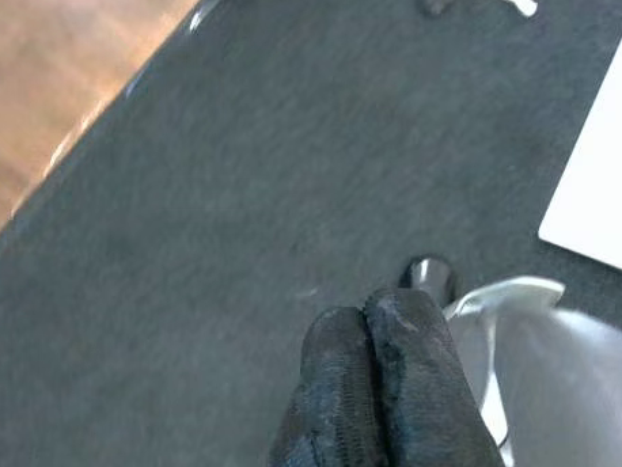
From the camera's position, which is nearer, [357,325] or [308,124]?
[357,325]

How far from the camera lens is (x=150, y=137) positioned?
67.7 centimetres

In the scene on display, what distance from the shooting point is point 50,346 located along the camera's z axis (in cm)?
68.8

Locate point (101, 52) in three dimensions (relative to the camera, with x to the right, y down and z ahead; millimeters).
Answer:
(-255, -222, 682)

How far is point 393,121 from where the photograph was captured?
2.146 feet

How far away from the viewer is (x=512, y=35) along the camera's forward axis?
638 millimetres

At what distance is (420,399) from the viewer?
0.066 meters

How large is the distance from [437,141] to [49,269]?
1.640 ft

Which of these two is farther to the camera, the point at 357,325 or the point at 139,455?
the point at 139,455

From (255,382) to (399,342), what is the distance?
62.6cm

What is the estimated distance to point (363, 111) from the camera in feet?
2.153

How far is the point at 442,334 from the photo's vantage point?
0.270ft

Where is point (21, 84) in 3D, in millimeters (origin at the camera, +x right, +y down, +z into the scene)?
(-354, -182, 689)

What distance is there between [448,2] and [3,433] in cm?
75.2

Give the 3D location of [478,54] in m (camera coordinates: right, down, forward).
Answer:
(0.201, -0.213, 0.642)

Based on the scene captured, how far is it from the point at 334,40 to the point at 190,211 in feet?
0.883

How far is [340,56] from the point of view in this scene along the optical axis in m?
0.654

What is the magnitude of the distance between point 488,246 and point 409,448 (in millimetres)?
627

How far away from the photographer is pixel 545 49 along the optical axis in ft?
2.087

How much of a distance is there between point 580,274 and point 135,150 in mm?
562
